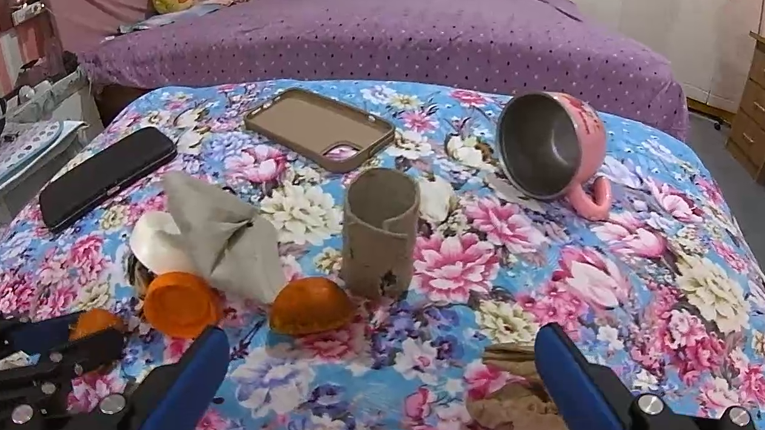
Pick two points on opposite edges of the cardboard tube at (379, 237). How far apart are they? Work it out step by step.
True size ≈ 6.9 cm
Edges: (377, 300), (383, 167)
Size in the image = sqrt((383 - 377)^2 + (300 - 167)^2) = 133 px
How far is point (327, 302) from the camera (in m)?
0.17
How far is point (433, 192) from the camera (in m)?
0.26
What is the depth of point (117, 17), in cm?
123.7
